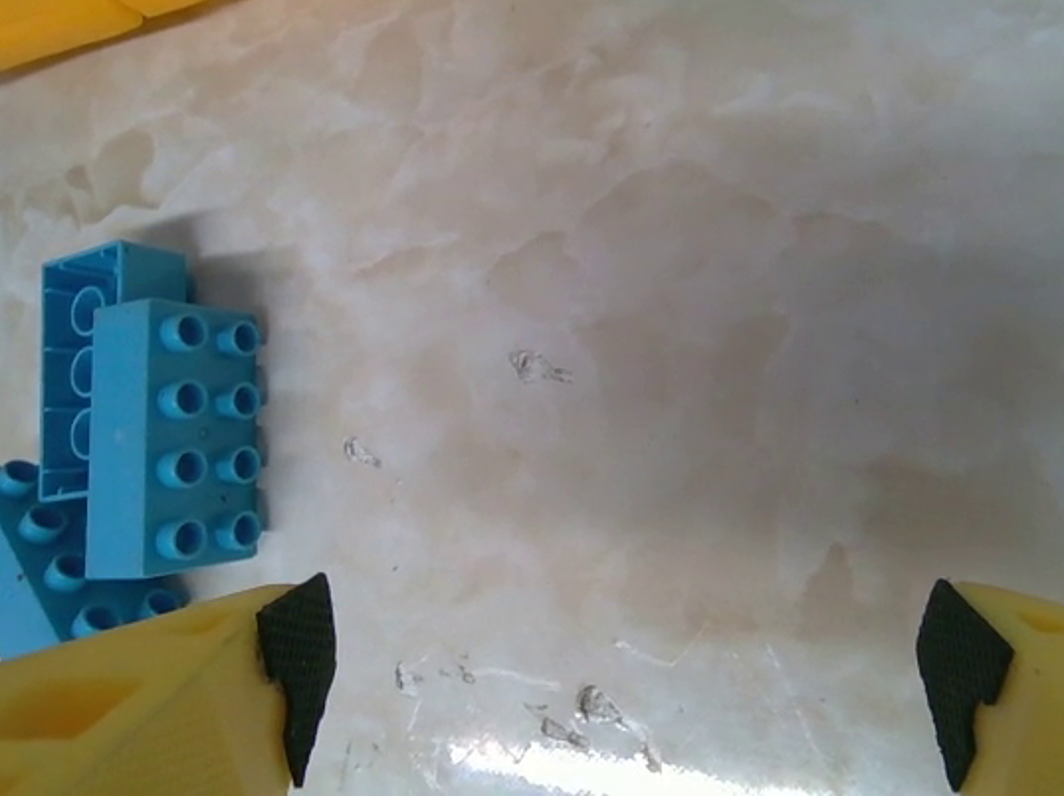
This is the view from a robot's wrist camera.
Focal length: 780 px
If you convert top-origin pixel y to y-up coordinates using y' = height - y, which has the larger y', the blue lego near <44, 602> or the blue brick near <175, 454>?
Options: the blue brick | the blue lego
the blue brick
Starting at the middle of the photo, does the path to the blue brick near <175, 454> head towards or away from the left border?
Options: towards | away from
towards
